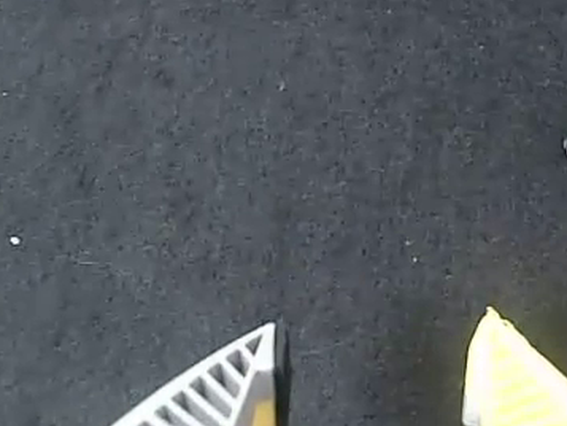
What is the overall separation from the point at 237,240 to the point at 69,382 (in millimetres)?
51

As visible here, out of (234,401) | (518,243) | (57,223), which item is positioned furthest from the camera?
(57,223)

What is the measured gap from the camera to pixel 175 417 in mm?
102

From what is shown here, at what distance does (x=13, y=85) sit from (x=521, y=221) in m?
0.137

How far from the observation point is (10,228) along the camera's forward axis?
187 millimetres

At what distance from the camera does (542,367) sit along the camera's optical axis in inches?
4.37

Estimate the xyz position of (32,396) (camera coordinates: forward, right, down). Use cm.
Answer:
(17.2, -5.9, 4.3)

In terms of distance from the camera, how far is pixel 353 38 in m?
0.179

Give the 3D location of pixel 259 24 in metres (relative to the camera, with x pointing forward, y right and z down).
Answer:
(0.186, -0.006, -0.048)

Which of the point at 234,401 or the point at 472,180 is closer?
the point at 234,401

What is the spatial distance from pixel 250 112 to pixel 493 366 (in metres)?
0.092

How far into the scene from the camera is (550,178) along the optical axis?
15.7cm

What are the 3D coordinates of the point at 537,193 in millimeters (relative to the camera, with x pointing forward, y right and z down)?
(156, 56, -4)

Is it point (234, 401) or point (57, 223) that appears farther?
point (57, 223)

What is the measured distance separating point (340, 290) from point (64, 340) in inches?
2.65

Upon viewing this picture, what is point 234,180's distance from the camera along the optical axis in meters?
0.175

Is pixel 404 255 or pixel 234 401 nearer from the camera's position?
pixel 234 401

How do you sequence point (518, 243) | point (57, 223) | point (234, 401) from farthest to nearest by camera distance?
point (57, 223) > point (518, 243) > point (234, 401)

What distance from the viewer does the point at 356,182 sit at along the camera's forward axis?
167mm

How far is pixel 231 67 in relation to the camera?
0.606ft

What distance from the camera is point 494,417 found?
103 mm

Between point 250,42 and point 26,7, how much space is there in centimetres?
6.8
